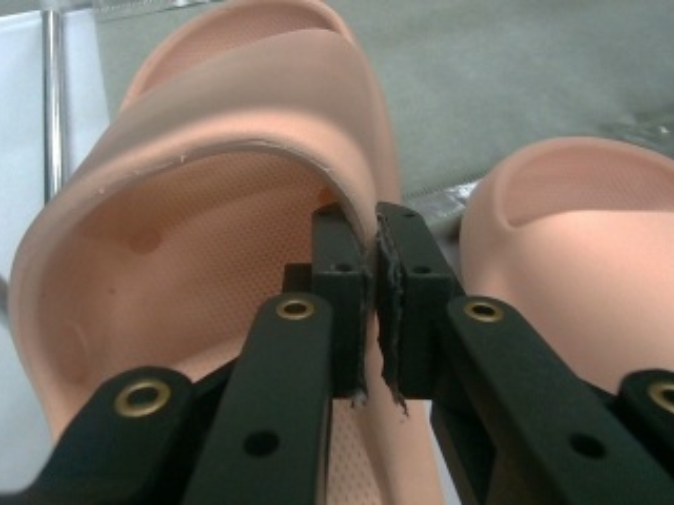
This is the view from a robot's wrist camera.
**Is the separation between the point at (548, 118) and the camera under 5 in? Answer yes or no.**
No.

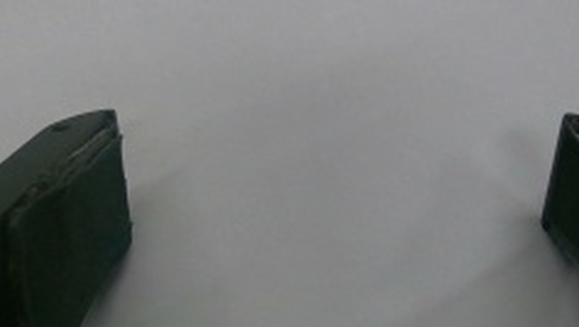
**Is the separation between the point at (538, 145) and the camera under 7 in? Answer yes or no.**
Yes.

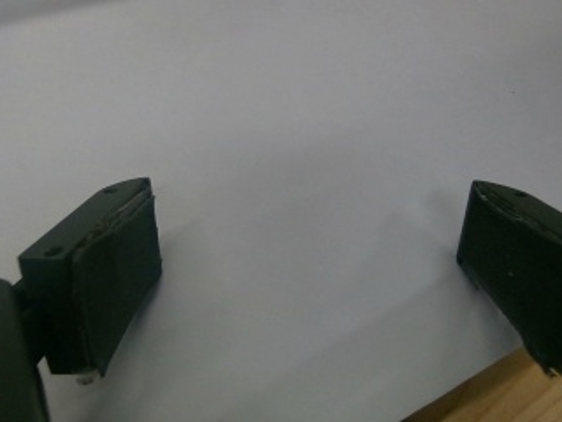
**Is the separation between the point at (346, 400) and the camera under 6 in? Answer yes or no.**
Yes.

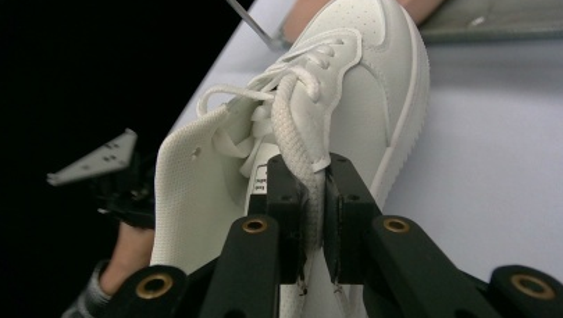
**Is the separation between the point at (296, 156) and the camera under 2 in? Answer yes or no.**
No.

